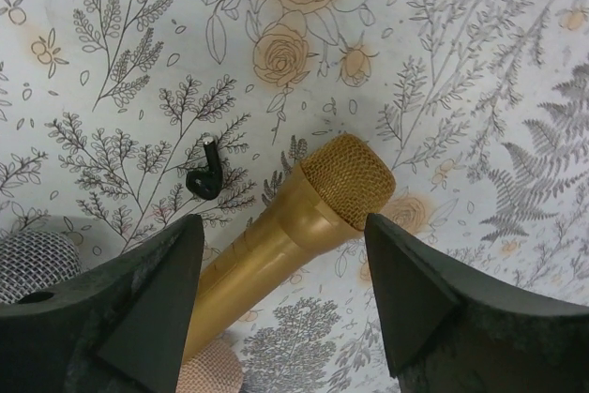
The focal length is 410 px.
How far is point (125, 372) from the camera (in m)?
0.077
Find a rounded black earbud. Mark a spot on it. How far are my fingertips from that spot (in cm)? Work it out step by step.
Where the fingertips would meet: at (283, 222), depth ≈ 14.9 cm
Rounded black earbud: at (203, 179), depth ≈ 20.1 cm
Ahead = object depth - fingertip depth = 20.1 - 14.9 = 5.2 cm
Right of the fingertips ≈ -4.0 cm
Down from the fingertips ≈ -1.5 cm
Straight-line distance = √(ahead² + right² + down²) = √(5.2² + (-4.0)² + (-1.5)²) = 6.7 cm
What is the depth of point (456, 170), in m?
0.260
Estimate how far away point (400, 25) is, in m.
0.196
